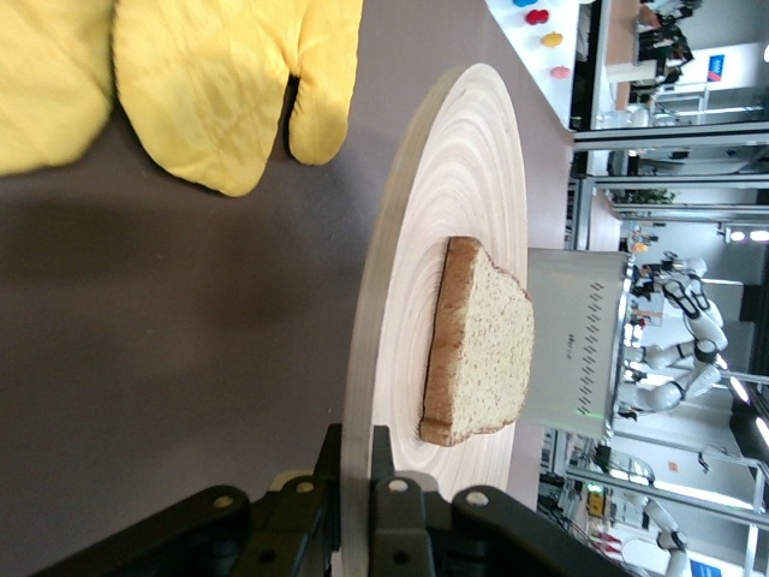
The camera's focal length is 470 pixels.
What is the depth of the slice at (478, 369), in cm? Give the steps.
Physical span: about 10.3 cm
Edge pixels: (469, 437), (494, 264)
Span in the image = sqrt((494 - 469)^2 + (437 - 264)^2) = 175 px
Depth = focal length * physical span / span in the image = 470 * 10.3 / 175 = 27.7 cm
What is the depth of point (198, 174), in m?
0.193
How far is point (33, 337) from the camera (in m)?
0.162
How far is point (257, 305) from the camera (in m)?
0.258
